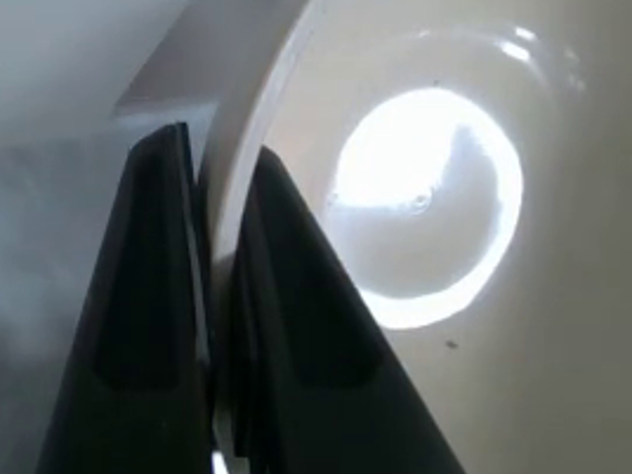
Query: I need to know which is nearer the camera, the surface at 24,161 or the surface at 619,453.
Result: the surface at 619,453
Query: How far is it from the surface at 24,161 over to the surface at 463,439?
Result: 71.4 cm
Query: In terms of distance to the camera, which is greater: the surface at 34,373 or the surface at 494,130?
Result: the surface at 34,373
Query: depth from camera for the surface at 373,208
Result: 17.9 cm
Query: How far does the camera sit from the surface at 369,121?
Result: 17.1 cm
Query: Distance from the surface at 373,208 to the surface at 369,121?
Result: 2.0 cm
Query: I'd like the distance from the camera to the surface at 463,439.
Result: 18.4 cm
